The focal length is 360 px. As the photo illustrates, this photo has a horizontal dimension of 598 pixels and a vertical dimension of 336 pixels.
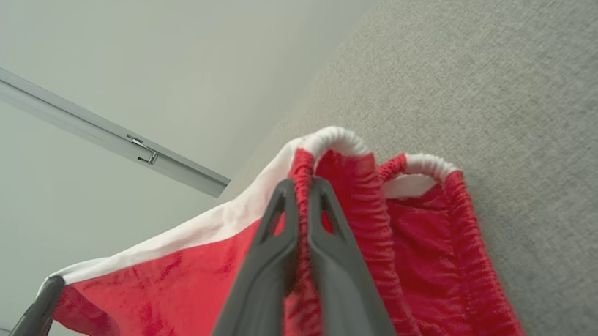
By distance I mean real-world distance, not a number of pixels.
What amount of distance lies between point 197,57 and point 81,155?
345 millimetres

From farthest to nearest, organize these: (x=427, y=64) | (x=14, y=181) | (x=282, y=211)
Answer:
(x=14, y=181) > (x=427, y=64) > (x=282, y=211)

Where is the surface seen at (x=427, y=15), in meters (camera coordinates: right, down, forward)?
(0.082, -0.097, 0.230)

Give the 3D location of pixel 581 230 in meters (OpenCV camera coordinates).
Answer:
(0.089, 0.020, 0.114)

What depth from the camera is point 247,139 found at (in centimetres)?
77.2

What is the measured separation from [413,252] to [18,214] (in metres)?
0.996

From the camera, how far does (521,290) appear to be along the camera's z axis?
0.121 metres

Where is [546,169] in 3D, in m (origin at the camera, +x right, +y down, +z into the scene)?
(0.088, 0.001, 0.130)

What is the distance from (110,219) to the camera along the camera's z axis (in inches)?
34.17

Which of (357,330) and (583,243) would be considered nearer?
(357,330)

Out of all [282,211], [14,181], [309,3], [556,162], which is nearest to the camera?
[282,211]

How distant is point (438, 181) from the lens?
6.09 inches

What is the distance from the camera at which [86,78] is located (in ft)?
2.150

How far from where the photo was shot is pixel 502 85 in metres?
0.159

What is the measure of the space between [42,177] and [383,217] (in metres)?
0.883

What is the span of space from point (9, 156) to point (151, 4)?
0.468m

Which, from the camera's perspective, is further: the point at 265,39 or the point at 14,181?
the point at 14,181

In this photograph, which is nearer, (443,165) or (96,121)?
(443,165)

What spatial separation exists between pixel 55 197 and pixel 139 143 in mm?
261

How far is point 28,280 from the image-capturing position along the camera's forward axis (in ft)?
3.212

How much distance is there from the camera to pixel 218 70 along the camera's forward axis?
66.8 cm

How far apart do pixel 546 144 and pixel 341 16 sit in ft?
1.809

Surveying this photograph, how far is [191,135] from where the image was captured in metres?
0.753
